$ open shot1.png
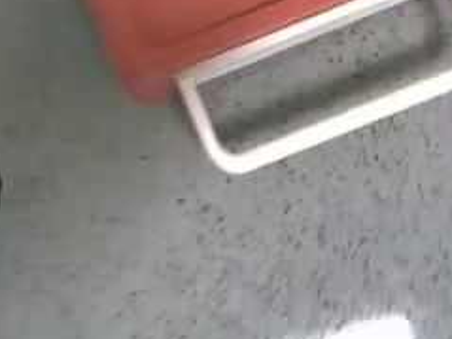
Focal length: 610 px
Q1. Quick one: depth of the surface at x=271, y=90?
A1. roughly 33.1 centimetres

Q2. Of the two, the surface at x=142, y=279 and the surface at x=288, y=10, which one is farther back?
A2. the surface at x=142, y=279

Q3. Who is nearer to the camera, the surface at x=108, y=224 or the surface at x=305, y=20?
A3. the surface at x=305, y=20

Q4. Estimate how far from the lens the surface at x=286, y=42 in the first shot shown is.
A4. roughly 28.4 centimetres

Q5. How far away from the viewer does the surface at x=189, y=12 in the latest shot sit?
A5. roughly 25.2 centimetres

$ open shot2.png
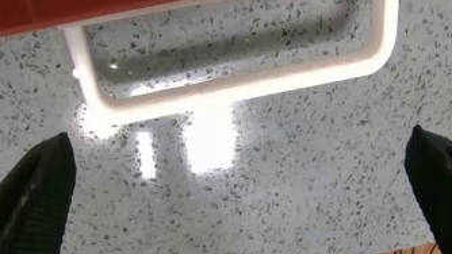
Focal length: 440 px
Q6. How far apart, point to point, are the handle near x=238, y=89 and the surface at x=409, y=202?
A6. roughly 16.9 centimetres

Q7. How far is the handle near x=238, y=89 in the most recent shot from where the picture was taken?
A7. roughly 20.9 centimetres

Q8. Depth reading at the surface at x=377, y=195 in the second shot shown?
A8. roughly 29.6 centimetres

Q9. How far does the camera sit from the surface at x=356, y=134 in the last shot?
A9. roughly 27.5 centimetres

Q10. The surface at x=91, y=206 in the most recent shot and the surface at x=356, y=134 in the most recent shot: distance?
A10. roughly 16.7 centimetres

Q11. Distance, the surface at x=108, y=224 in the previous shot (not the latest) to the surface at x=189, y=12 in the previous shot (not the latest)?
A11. roughly 13.0 centimetres

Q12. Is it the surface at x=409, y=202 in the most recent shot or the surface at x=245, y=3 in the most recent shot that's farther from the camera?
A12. the surface at x=409, y=202 in the most recent shot

